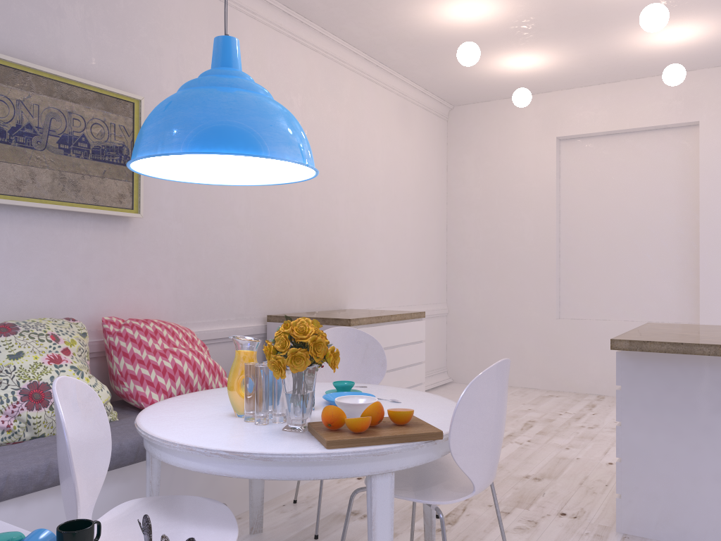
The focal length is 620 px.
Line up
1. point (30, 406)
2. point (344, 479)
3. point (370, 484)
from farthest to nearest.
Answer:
point (344, 479)
point (30, 406)
point (370, 484)

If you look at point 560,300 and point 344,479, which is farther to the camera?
point 560,300

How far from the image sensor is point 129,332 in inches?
117

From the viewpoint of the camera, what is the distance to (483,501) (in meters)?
3.06

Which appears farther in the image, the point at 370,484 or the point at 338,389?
the point at 338,389

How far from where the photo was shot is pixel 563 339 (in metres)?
6.05

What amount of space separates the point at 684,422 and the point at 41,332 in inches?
105

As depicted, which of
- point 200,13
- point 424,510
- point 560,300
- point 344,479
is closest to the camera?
point 424,510

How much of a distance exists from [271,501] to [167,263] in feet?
4.58

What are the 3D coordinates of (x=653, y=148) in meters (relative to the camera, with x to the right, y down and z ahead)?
(2.71, -1.13, 5.78)

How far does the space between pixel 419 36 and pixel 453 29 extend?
0.27 m

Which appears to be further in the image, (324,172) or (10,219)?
(324,172)

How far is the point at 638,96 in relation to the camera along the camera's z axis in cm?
572

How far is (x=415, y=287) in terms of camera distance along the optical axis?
6.06 meters

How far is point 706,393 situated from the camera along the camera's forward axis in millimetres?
2522

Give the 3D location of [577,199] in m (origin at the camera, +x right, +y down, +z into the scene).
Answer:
(2.13, -0.69, 6.13)

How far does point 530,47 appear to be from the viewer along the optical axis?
497cm

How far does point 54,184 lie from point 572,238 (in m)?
4.80

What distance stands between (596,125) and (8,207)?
16.6ft

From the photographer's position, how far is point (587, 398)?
18.7 ft

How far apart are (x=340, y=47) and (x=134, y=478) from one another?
3635mm

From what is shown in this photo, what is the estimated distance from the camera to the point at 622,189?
591 centimetres

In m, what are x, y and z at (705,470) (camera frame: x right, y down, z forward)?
(1.39, 0.81, 2.52)
